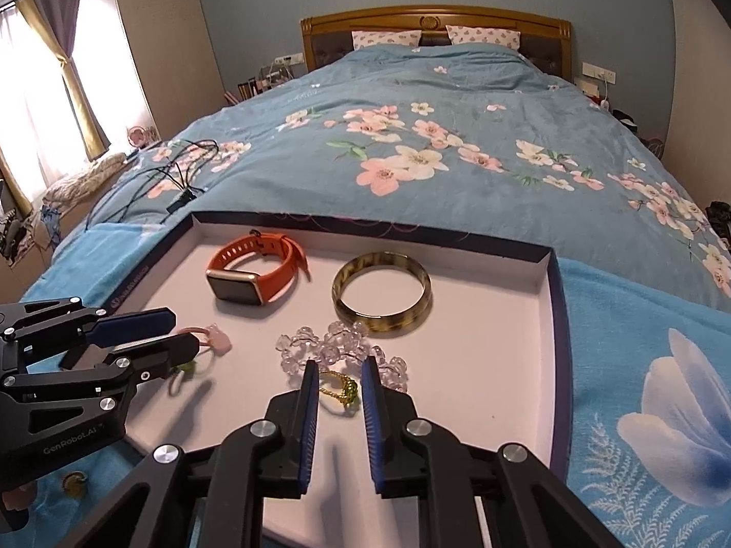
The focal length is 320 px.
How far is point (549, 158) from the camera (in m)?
0.51
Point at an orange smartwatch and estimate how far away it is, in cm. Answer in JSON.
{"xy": [240, 287], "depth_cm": 19.7}
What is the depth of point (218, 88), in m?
2.22
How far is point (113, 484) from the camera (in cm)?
12.7
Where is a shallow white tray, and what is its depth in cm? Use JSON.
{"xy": [480, 359], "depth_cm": 15.5}
